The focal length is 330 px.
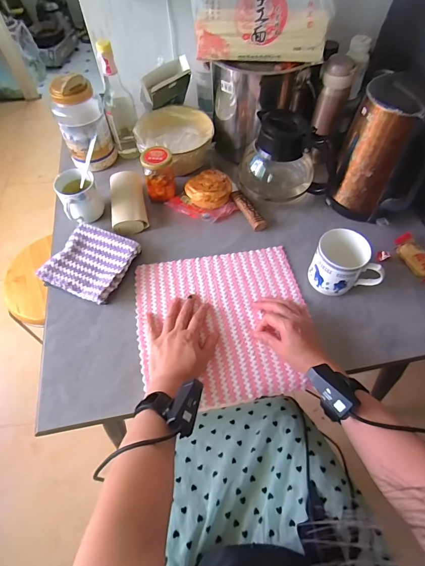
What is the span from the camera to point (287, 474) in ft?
1.815

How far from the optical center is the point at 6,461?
3.170 feet

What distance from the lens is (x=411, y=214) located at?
2.308 feet

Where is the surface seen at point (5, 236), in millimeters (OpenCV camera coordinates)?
(-919, -208, 1473)

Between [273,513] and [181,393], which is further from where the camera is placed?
[273,513]

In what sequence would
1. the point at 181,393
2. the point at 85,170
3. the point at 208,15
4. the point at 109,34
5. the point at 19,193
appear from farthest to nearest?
the point at 19,193 → the point at 109,34 → the point at 85,170 → the point at 208,15 → the point at 181,393

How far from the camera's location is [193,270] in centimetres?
64.8

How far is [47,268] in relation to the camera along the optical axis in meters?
0.616

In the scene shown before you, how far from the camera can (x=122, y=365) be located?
1.814ft

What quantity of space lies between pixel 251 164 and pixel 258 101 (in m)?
0.132

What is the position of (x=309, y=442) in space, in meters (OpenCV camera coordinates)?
(0.172, 0.283, 0.589)

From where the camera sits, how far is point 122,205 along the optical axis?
0.691 metres

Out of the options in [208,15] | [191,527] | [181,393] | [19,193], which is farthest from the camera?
[19,193]

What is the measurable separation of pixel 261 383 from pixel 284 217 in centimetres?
36.5

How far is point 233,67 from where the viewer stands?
0.643 meters

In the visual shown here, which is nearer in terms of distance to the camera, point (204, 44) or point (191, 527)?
point (191, 527)

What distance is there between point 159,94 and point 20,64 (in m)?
1.679

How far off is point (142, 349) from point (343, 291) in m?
0.368

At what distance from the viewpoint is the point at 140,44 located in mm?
800

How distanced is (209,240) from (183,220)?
8.0 cm

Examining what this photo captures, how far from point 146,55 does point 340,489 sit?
3.305ft

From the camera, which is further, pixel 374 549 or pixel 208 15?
pixel 208 15

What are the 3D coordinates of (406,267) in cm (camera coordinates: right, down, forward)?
(36.7, -3.0, 62.7)
